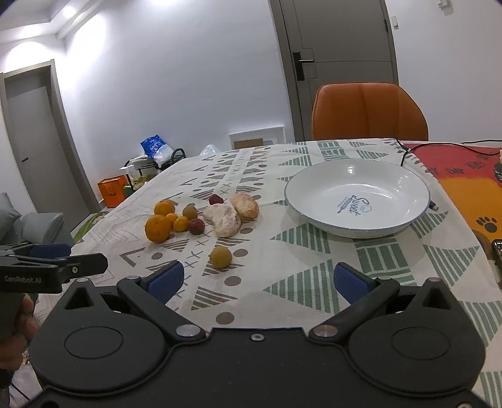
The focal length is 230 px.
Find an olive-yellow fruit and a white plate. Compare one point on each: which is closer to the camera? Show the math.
Olive-yellow fruit: pixel (220, 257), depth ≈ 25.8 cm
White plate: pixel (349, 197), depth ≈ 33.8 cm
Compare the depths: 25.8 < 33.8
Closer: olive-yellow fruit
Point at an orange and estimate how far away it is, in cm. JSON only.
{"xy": [157, 227], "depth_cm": 32.4}
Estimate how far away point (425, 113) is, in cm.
108.1
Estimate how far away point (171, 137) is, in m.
1.973
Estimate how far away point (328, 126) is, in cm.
76.2
